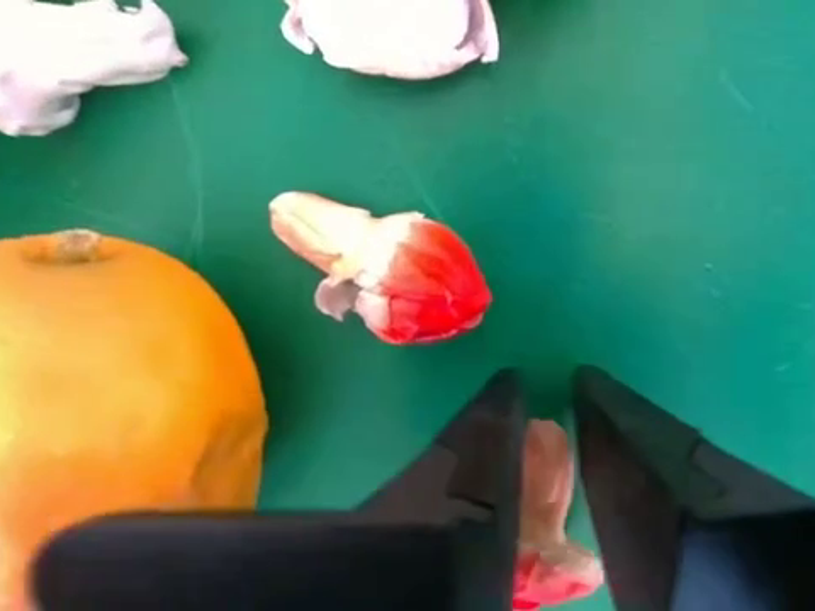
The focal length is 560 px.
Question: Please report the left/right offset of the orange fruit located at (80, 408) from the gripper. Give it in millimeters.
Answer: left: 61 mm

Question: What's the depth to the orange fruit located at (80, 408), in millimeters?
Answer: 68 mm

